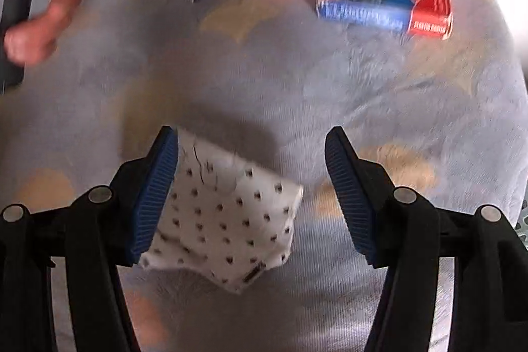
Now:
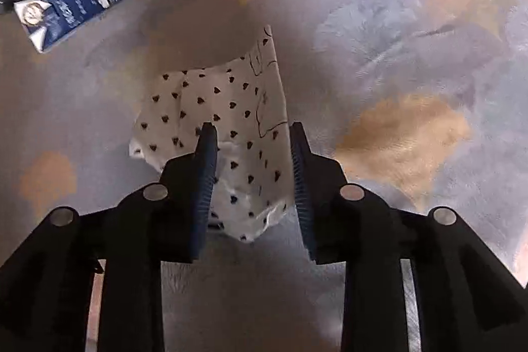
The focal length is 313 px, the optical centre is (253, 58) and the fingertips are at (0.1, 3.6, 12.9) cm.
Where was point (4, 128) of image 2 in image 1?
out of view
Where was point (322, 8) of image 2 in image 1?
[313, 55]
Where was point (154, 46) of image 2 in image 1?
[153, 75]
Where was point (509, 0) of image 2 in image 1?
[484, 59]
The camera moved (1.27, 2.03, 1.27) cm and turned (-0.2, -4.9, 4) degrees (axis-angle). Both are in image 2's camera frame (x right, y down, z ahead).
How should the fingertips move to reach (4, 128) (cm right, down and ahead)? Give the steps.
Same point in image 1: out of view, so can't triangulate
Depth by eye ≈ 17.9 cm
Right of the camera ≈ -19.1 cm
Down from the camera ≈ 5.4 cm
From the fingertips = (right, down, depth) - fingertips = (-19.1, 5.4, 17.9) - (0.1, 3.6, 12.9) = (-19.2, 1.8, 5.0) cm
Between the fingers? no
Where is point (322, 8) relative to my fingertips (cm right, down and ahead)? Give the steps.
Same point in image 1: (313, 55)
Lens distortion: small
With the camera's turn undone = (313, 55) rotated by (0.2, 4.9, -4) degrees = (341, 49)
Disparity in y = 49 - 8 = 41 px
Pixels from centre = 49 - 58 = -9 px
Depth = (focal length · move down - pixels from centre · move ahead) / disparity = (313 · 2.03 - (-9) · 1.27) / 41 = (635.39 - (-11.43)) / 41 = 646.82 / 41 = 15.8 cm
Right of the camera = (x - centre x) · depth / focal length = (322 - 253) · 15.8 / 313 = 3.5 cm
Down from the camera = (y - centre y) · depth / focal length = (8 - 58) · 15.8 / 313 = -2.5 cm
From the fingertips = (right, down, depth) - fingertips = (3.5, -2.5, 15.8) - (0.1, 3.6, 12.9) = (3.4, -6.1, 2.9) cm
Between the fingers? no
